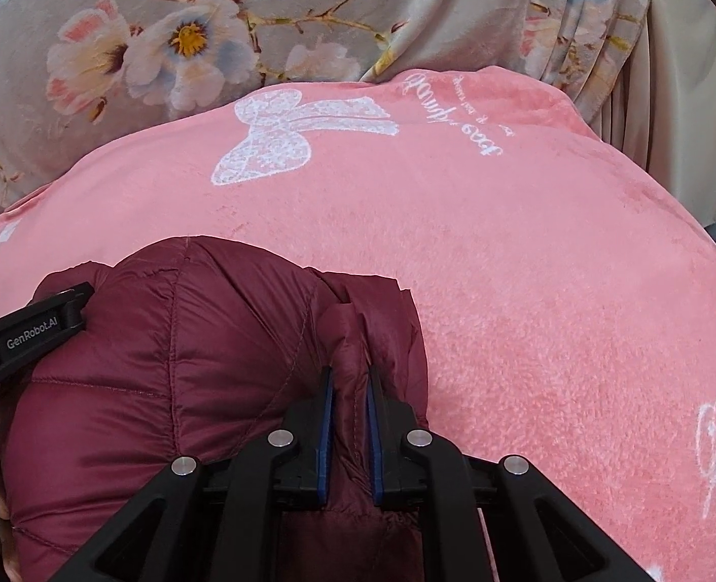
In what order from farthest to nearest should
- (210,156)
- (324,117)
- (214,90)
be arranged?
(214,90) → (324,117) → (210,156)

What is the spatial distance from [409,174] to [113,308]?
0.24m

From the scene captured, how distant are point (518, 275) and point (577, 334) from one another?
2.04 inches

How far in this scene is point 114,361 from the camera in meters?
0.09

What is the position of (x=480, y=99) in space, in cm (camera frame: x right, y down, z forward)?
(19.8, -30.9, 41.1)

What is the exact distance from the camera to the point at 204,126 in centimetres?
38.6

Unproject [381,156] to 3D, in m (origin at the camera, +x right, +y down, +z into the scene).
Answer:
(0.023, -0.127, 0.277)

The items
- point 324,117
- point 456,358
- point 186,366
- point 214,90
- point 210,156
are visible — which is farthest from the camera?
point 214,90

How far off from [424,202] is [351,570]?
8.96 inches

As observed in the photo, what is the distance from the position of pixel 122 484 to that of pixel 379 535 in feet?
0.29

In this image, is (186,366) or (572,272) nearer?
(186,366)

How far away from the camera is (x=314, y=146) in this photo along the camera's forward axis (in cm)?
29.6

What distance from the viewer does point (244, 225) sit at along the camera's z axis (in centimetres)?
22.5

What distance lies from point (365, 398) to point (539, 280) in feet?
0.46

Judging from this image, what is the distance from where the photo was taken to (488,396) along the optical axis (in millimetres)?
126

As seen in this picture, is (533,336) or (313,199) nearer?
(533,336)

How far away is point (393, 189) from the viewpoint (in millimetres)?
241

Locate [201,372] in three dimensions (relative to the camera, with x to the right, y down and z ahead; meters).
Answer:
(-0.054, 0.028, 0.096)

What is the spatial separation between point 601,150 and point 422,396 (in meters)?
0.49

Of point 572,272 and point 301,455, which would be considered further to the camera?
point 572,272

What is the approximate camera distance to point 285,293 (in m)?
0.12

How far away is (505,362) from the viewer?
0.450 feet

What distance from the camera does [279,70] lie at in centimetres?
41.9
